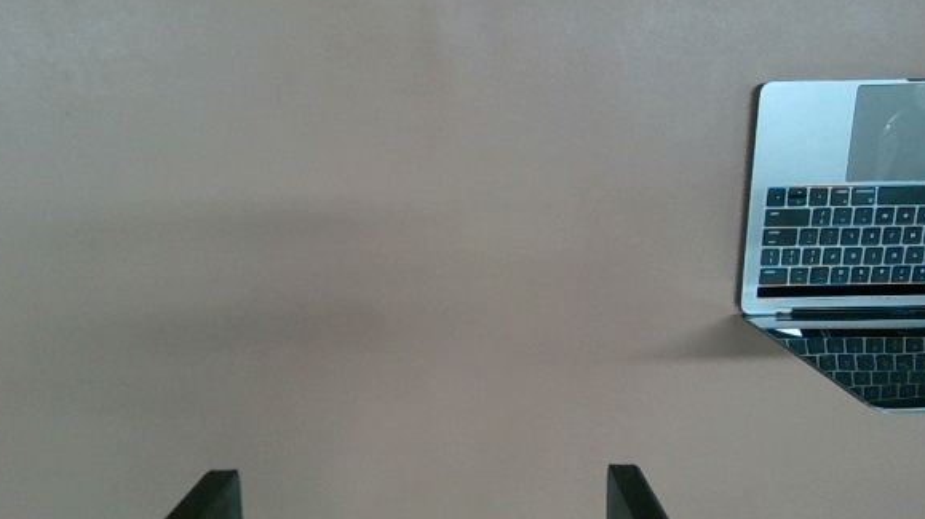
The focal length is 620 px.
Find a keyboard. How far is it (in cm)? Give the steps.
Pixel: (885, 238)
Opposite edges: (864, 186), (865, 292)
Span in the image = √((865 − 864)² + (292 − 186)²) = 106 px
Actual span ≈ 9.9 cm
Distance from the camera = focal length × actual span / span in the image = 620 × 9.9 / 106 = 57.9 cm
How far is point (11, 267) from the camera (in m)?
0.580
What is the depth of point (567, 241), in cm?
56.6
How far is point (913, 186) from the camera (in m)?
0.543
